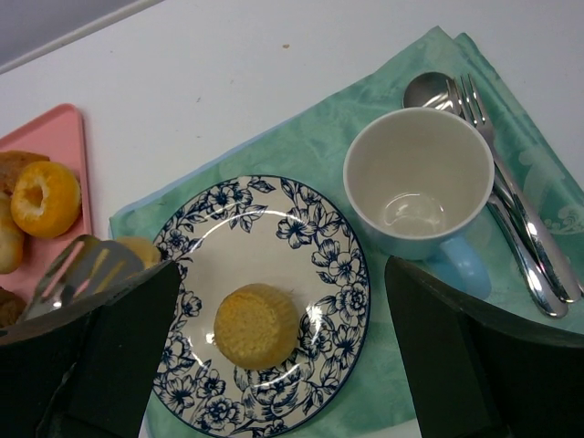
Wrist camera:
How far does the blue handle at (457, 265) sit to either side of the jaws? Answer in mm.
I'd say 93 millimeters to the right.
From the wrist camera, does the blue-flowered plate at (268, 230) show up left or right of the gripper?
Easy: left.
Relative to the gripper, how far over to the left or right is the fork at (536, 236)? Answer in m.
I'd say 0.181 meters to the right.
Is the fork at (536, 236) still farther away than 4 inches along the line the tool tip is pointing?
No
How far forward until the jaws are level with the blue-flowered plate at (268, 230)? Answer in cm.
Something like 12.1 centimeters.
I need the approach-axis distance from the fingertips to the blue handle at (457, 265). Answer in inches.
Something like 0.9 inches.
